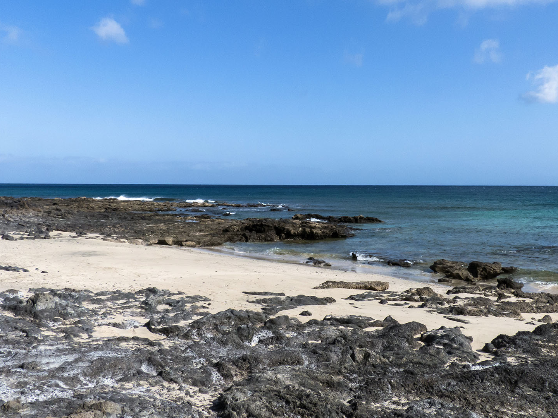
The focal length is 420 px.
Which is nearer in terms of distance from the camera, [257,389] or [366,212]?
[257,389]

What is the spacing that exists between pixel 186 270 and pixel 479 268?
9314mm

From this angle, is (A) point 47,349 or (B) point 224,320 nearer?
(A) point 47,349

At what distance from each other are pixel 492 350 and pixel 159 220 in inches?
1078

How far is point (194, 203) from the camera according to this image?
180 ft

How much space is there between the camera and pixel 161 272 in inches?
437

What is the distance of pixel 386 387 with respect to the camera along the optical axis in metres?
4.54

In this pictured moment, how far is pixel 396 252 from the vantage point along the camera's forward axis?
18.8m

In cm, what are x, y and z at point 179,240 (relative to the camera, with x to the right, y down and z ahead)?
(-484, 154, 2049)

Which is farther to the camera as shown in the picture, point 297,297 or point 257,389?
point 297,297

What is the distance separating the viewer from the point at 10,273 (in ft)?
32.4

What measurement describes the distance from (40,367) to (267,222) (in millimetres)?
19500

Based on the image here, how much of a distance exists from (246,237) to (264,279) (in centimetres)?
1192

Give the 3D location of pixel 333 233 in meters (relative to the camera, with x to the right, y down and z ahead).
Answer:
(3.24, 1.48, 24.57)

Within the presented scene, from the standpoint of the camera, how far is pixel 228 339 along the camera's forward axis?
5820 millimetres

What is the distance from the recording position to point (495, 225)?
2994 centimetres

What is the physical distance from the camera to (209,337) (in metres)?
5.97

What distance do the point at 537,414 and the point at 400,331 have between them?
88.3 inches

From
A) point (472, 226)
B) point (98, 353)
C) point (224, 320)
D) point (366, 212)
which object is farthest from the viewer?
point (366, 212)

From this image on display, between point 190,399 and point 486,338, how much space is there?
4.62m

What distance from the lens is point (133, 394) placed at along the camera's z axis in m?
4.30

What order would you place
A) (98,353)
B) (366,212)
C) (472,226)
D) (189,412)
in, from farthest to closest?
(366,212) > (472,226) > (98,353) > (189,412)

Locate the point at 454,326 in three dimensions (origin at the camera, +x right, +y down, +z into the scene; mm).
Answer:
(2963, 1983, 6973)
